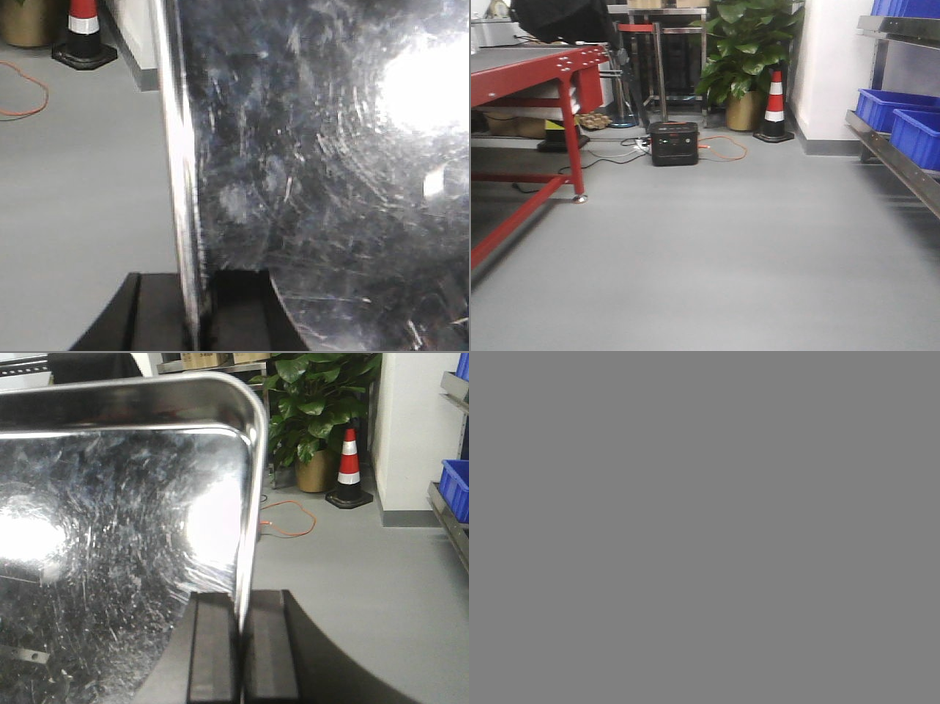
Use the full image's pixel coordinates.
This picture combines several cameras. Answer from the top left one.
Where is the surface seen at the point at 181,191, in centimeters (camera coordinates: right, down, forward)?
(-1.4, 0.4, 13.9)

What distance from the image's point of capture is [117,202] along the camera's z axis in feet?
5.834

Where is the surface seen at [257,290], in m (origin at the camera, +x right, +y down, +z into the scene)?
(0.004, 0.022, 0.104)

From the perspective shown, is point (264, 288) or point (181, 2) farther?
point (181, 2)

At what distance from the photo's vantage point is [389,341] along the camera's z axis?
6.46 inches

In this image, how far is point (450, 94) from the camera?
0.563 feet

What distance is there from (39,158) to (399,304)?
1.824m

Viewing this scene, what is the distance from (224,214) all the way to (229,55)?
0.142 ft

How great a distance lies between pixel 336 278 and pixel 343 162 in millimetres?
34

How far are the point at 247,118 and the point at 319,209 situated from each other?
32 mm

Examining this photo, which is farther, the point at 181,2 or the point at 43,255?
the point at 43,255

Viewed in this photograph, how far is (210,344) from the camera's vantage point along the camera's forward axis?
96mm

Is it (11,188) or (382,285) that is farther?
(11,188)

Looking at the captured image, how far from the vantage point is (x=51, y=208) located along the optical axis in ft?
5.459

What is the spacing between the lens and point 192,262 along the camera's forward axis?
11.6cm

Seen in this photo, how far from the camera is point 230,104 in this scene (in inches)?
5.46

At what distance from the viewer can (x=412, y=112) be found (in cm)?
16.1
